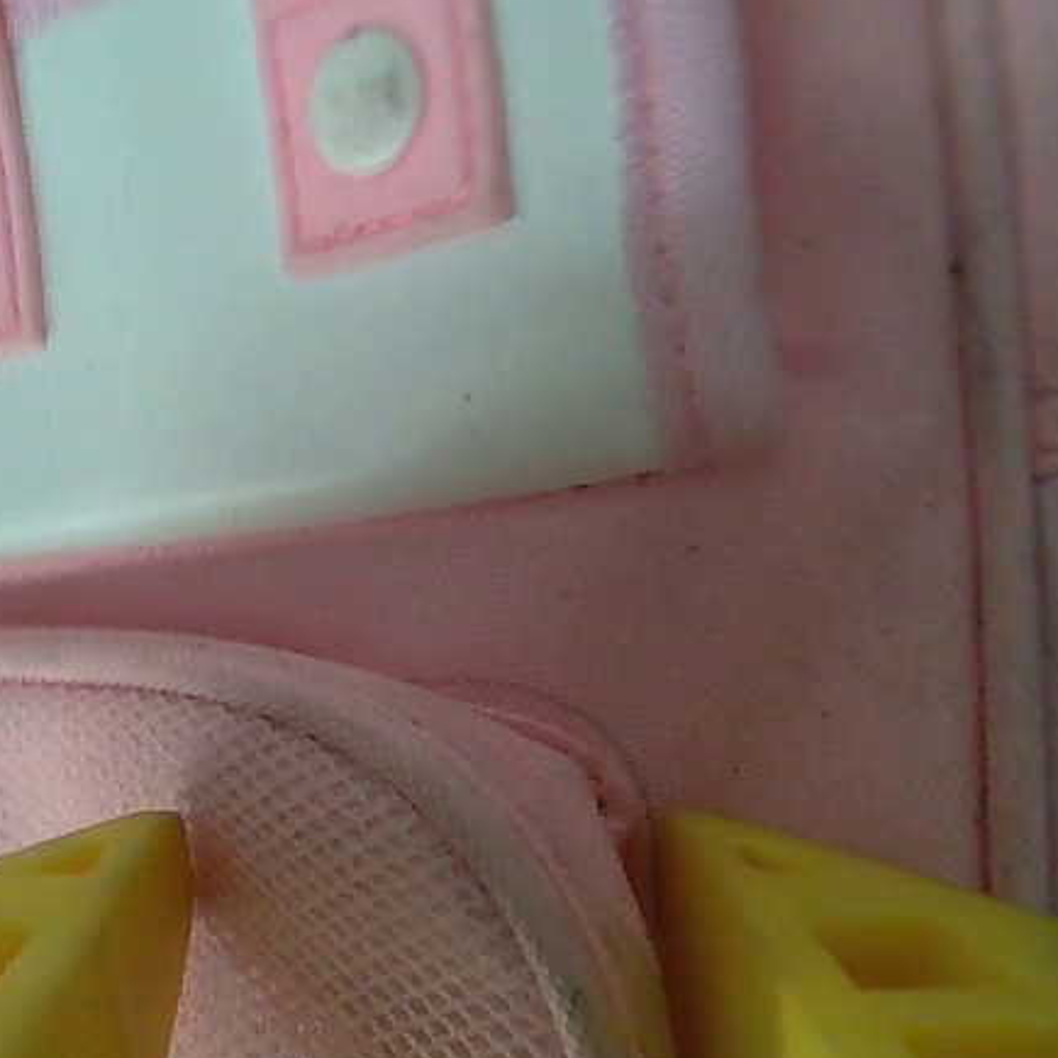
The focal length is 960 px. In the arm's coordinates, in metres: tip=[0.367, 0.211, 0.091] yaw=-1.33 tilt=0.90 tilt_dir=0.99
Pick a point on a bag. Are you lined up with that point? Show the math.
Bag: at (230, 274)
Where the gripper would land, going straight down: (419, 860)
Offset right in the picture ≈ -0.014 m
Offset up in the picture ≈ 0.059 m
Picture right, in the arm's axes = (cos(yaw), sin(yaw)) = (cos(-1.33), sin(-1.33)) = (0.238, -0.971)
Picture up, in the arm's axes = (-sin(yaw), cos(yaw)) = (0.971, 0.238)
Move = offset right * picture right + offset up * picture up = -0.014 * (0.238, -0.971) + 0.059 * (0.971, 0.238) = (0.054, 0.028) m
New position = tip + move = (0.367, 0.211) + (0.054, 0.028) = (0.421, 0.239) m
Length of the move = sqrt(0.054^2 + 0.028^2) = 0.061 m
Lined up (within 0.02 m)? 0.061 >= 0.02, so no
